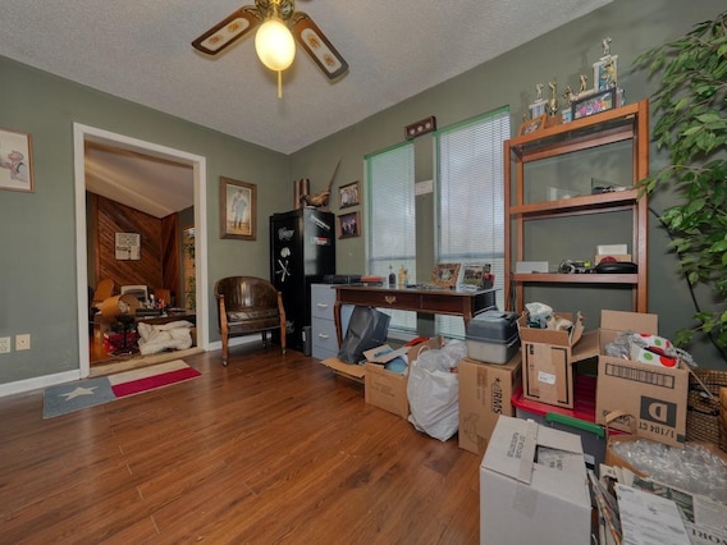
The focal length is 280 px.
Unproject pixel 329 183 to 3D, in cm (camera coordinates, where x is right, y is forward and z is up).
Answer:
(-45, 355, 113)

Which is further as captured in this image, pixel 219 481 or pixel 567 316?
pixel 567 316

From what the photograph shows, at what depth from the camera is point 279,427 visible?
169 cm

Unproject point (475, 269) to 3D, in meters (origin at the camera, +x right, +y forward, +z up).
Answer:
(0.90, 2.38, 0.03)

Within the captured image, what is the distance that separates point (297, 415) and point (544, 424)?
1386 millimetres

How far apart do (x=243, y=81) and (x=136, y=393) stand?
2.77m

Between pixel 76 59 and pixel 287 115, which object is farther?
pixel 287 115

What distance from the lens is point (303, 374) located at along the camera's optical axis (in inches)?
100

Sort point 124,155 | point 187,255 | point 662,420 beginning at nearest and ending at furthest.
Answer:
point 662,420
point 124,155
point 187,255

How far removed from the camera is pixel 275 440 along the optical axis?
1558 millimetres

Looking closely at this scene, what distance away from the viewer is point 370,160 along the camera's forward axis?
3.22 meters

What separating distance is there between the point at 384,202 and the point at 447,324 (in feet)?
4.73

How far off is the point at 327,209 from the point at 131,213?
5.49m

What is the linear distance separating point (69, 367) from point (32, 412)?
2.09 feet

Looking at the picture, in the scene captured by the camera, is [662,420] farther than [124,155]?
No

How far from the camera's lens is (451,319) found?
2676 mm

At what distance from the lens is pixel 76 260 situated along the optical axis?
2325 millimetres

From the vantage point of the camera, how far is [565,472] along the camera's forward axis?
0.91 meters

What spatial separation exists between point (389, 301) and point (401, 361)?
47 cm

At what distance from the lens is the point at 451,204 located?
8.75 ft

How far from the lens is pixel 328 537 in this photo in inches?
39.5

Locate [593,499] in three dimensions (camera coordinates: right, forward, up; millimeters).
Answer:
(701, 923, -700)

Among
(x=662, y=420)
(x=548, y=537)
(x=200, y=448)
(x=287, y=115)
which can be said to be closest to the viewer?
(x=548, y=537)
